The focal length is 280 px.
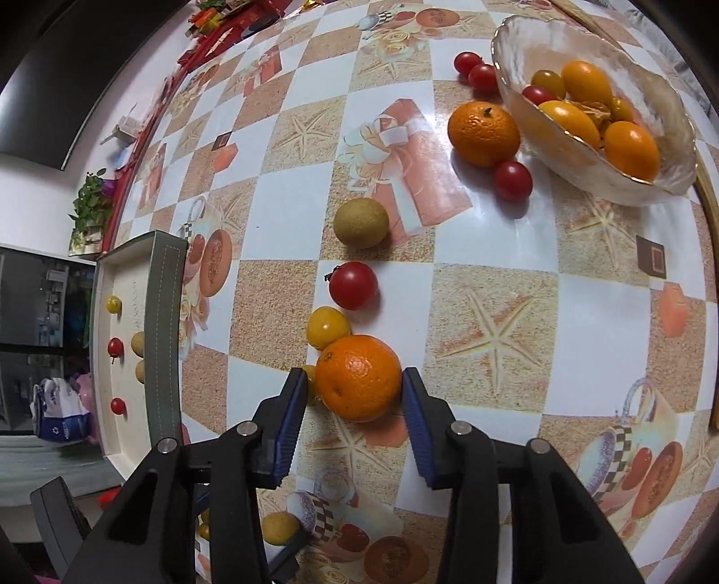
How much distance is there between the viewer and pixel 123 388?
247 millimetres

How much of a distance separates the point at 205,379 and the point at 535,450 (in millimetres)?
209

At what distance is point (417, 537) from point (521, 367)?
11.0cm

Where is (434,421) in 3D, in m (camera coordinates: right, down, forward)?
(0.027, 0.038, 0.083)

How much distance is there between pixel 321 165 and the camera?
16.0 cm

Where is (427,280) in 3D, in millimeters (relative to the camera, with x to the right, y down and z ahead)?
(35, -13, 128)

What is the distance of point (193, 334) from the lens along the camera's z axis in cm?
19.6

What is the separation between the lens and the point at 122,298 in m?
0.259

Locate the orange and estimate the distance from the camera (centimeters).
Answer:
(358,378), 10.5 centimeters

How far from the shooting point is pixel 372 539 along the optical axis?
12.2cm

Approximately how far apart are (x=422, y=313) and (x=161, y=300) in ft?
0.657

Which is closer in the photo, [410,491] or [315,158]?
[410,491]

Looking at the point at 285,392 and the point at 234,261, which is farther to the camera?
the point at 234,261

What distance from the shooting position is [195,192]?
219mm

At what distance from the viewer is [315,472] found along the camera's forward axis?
0.141 m

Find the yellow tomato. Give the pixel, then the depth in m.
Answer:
(327, 327), 0.128 m

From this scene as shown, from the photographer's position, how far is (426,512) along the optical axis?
0.114m

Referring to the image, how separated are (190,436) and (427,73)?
1.112 ft
